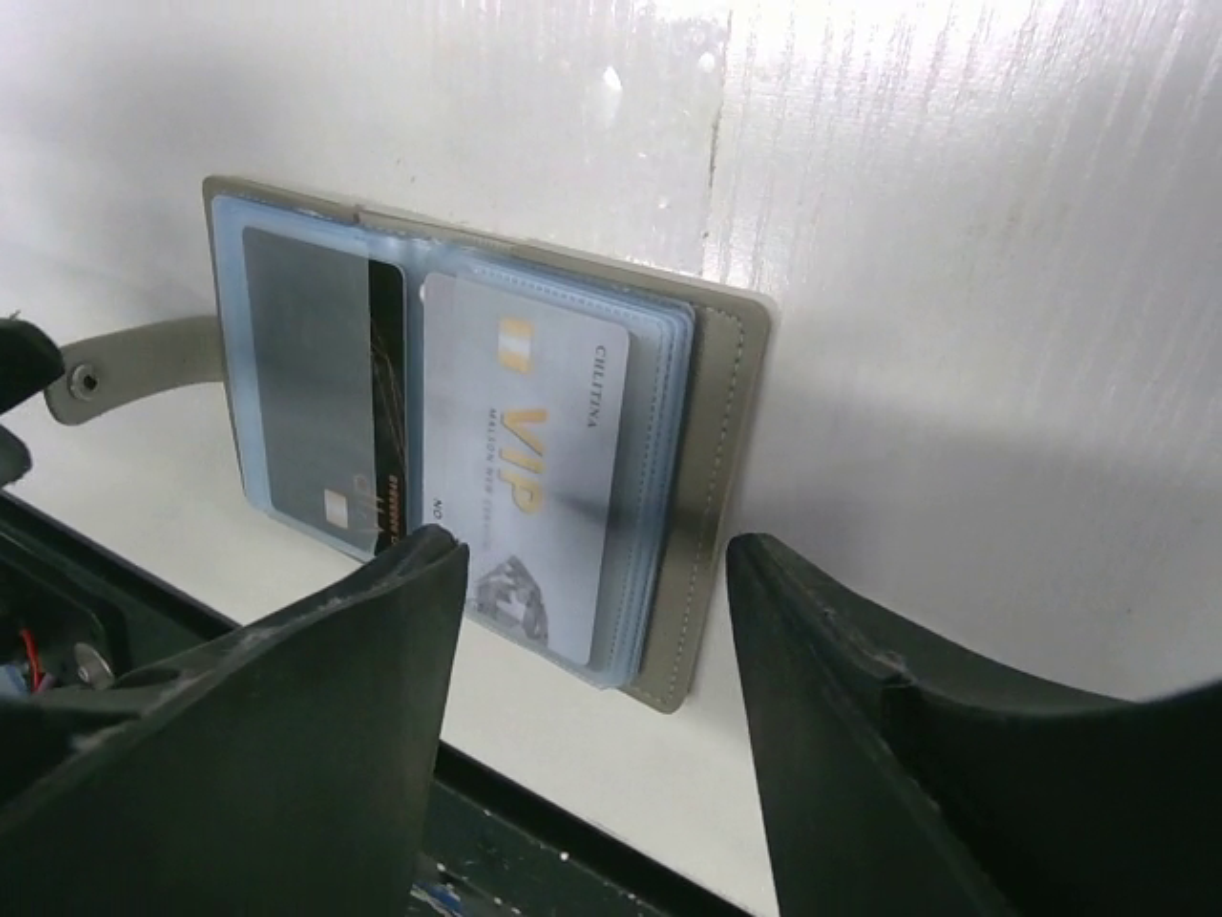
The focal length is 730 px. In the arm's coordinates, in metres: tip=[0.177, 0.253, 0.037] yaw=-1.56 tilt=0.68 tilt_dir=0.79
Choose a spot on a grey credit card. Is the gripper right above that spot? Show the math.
Grey credit card: at (524, 373)
Where the gripper would land: (647, 513)
Gap right in the image ~ -0.031 m
Gap up in the image ~ 0.028 m
Image right, in the arm's axes = (cos(yaw), sin(yaw)) = (cos(-1.56), sin(-1.56)) = (0.011, -1.000)
Image up, in the arm's axes = (-sin(yaw), cos(yaw)) = (1.000, 0.011)
Move = gap right * image right + gap up * image up = -0.031 * (0.011, -1.000) + 0.028 * (1.000, 0.011) = (0.028, 0.031) m
Goal = tip + move = (0.177, 0.253) + (0.028, 0.031) = (0.205, 0.284) m
Distance to move = sqrt(0.028**2 + 0.031**2) = 0.042 m
Lined up (within 0.02 m)? 0.042 >= 0.02, so no
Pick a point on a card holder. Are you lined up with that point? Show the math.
Card holder: at (367, 447)
Where the gripper would land: (647, 513)
Gap right in the image ~ -0.080 m
Gap up in the image ~ 0.002 m
Image right, in the arm's axes = (cos(yaw), sin(yaw)) = (cos(-1.56), sin(-1.56)) = (0.011, -1.000)
Image up, in the arm's axes = (-sin(yaw), cos(yaw)) = (1.000, 0.011)
Move = gap right * image right + gap up * image up = -0.080 * (0.011, -1.000) + 0.002 * (1.000, 0.011) = (0.001, 0.080) m
Goal = tip + move = (0.177, 0.253) + (0.001, 0.080) = (0.178, 0.333) m
Distance to move = sqrt(0.001**2 + 0.080**2) = 0.080 m
Lined up (within 0.02 m)? 0.080 >= 0.02, so no
